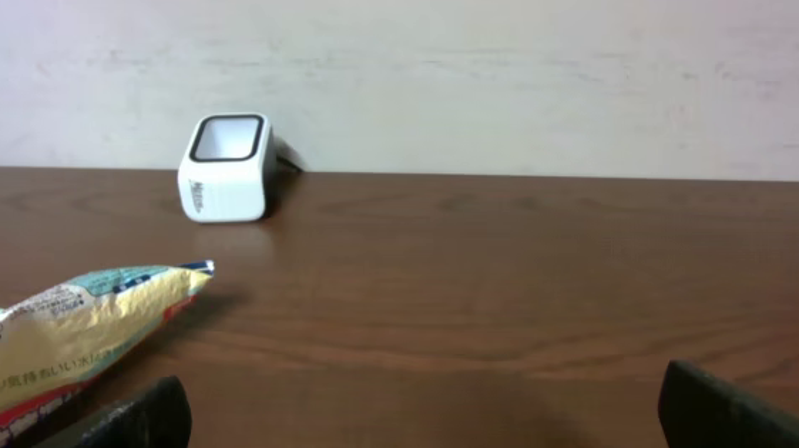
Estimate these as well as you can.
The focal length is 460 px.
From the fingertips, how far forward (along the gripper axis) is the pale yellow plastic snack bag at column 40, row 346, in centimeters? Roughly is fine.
13
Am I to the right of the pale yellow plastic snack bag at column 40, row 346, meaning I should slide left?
yes
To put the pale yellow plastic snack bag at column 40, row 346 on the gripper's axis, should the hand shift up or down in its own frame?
down
